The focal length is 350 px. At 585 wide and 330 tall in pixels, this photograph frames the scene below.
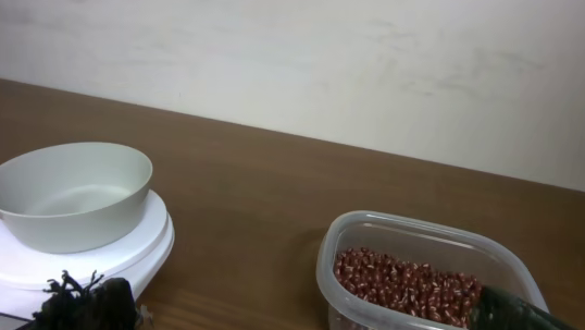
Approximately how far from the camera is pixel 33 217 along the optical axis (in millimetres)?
249

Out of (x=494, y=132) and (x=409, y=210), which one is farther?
(x=494, y=132)

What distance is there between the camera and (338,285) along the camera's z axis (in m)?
0.235

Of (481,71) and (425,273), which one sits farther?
(481,71)

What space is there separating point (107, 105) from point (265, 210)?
437 millimetres

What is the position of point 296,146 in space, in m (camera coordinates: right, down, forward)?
(0.007, -0.031, 0.601)

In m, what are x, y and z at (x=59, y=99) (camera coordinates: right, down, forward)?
(-0.435, -0.122, 0.676)

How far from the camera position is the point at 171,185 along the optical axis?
1.495 ft

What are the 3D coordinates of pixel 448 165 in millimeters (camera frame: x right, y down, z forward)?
(271, 0, 599)

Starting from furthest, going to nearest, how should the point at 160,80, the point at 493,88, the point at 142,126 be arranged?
the point at 160,80 → the point at 142,126 → the point at 493,88

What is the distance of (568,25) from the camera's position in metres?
0.468

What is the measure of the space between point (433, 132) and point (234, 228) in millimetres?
375

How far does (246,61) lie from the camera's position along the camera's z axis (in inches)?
23.98

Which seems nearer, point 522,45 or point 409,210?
point 409,210

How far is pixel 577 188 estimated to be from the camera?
56.1cm

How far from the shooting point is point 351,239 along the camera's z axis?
1.010 ft

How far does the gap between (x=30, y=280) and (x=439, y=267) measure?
1.074ft

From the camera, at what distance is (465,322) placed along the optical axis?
9.81 inches

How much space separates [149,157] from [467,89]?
1.607 feet

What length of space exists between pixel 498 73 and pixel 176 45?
528 mm

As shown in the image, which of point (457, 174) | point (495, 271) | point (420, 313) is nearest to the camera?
point (420, 313)

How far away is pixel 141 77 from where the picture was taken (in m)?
0.671

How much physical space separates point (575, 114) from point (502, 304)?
58.6 cm
